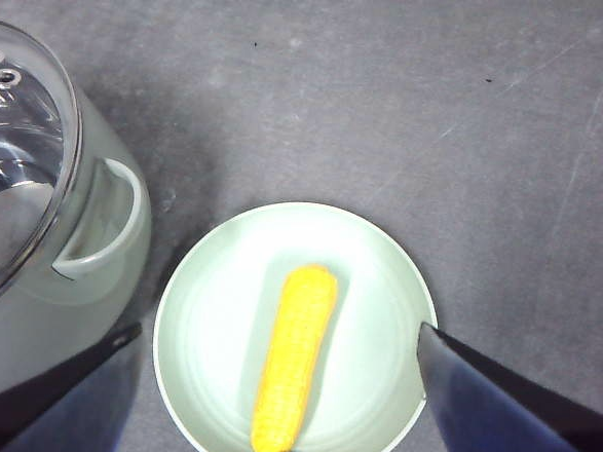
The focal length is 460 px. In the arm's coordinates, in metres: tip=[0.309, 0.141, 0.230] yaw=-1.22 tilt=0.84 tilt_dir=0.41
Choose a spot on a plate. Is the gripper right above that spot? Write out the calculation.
Plate: pixel (203, 309)
Where the gripper would land: (295, 414)
Gap right in the image ≈ -0.072 m
Gap up in the image ≈ 0.080 m
Image right, in the arm's axes = (cos(yaw), sin(yaw)) = (cos(-1.22), sin(-1.22)) = (0.344, -0.939)
Image up, in the arm's axes = (-sin(yaw), cos(yaw)) = (0.939, 0.344)
Move = gap right × image right + gap up × image up = -0.072 × (0.344, -0.939) + 0.080 × (0.939, 0.344) = (0.050, 0.095) m
Goal = tip + move = (0.309, 0.141) + (0.050, 0.095) = (0.359, 0.236) m
Length of the move = √(0.050² + 0.095²) = 0.107 m
Lined up (within 0.02 m)? 0.107 ≥ 0.02, so no
